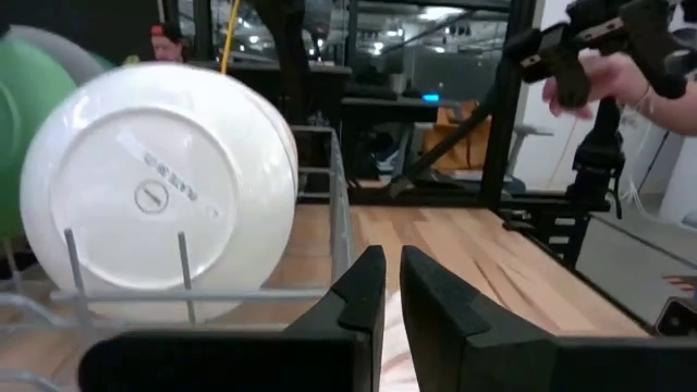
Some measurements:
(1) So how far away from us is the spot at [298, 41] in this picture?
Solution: around 59.3cm
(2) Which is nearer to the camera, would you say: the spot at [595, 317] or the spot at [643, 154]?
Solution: the spot at [595, 317]
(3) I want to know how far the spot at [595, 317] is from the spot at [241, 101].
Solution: around 43.8cm
